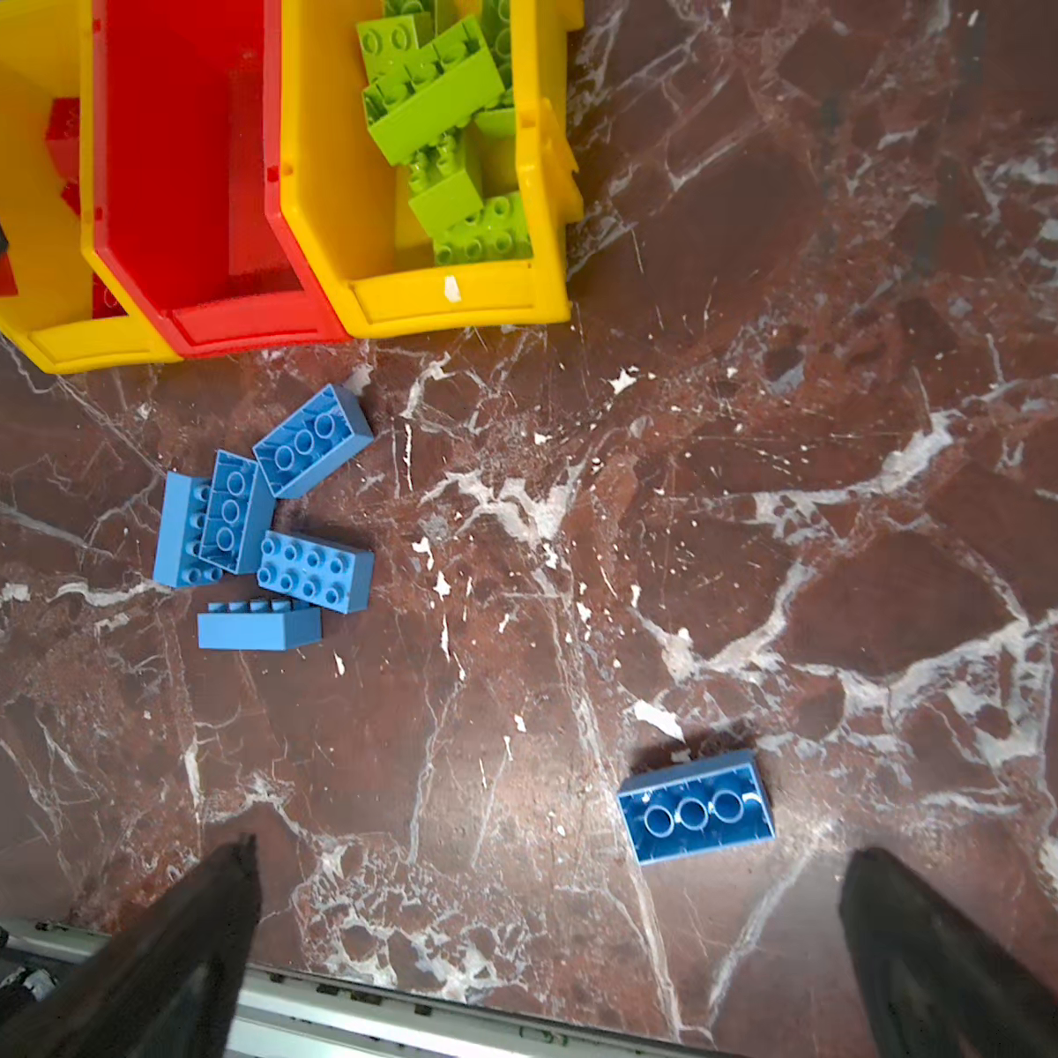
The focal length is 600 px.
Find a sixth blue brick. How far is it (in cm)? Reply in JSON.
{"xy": [697, 808], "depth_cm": 27.5}
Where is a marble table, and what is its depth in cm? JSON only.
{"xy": [1002, 460], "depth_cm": 24.7}
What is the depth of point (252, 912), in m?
0.093
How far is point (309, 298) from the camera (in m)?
0.306
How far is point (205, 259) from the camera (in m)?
0.359
